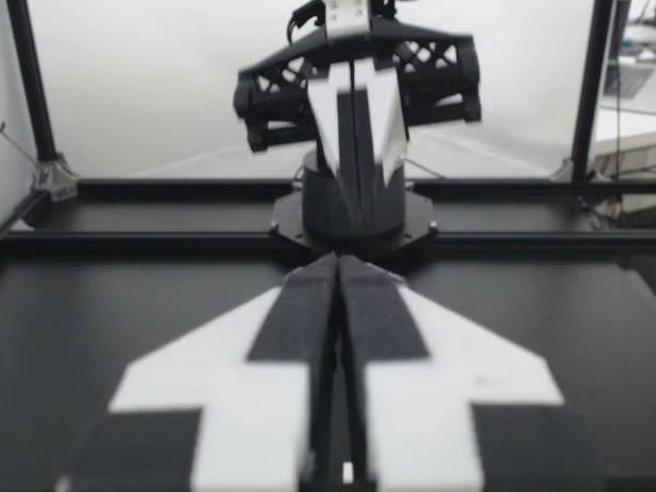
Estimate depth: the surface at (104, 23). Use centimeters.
The range from the camera to the surface at (104, 23) is 87.8 centimeters.
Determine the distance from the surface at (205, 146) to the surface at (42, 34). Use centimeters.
As the crow flies, the surface at (205, 146) to the surface at (42, 34) is 25.4 centimeters.
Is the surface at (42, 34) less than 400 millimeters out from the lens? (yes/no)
no
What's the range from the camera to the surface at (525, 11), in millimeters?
The distance from the camera to the surface at (525, 11) is 846 millimeters.
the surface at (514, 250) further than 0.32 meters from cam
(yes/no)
yes
